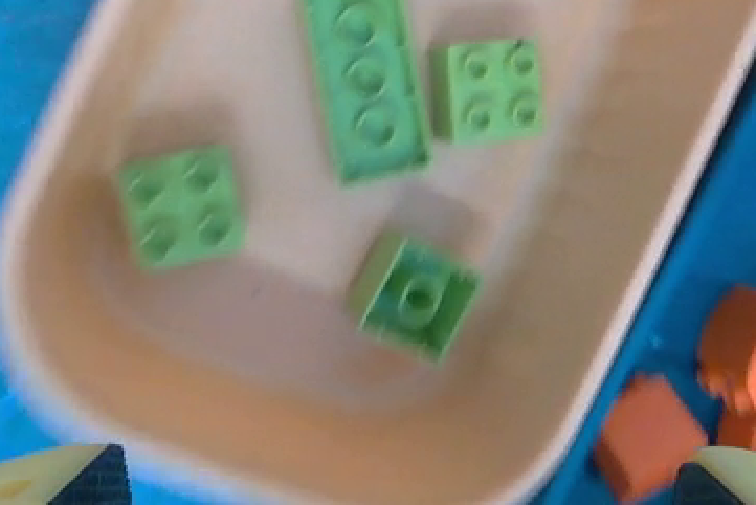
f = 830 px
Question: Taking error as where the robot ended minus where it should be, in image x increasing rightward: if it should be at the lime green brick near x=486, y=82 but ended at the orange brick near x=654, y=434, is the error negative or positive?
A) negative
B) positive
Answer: B

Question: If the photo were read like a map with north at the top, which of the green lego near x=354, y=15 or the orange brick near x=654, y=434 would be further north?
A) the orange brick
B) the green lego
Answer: B

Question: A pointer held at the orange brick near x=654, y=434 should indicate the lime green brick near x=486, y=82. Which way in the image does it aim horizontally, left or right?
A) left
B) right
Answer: A

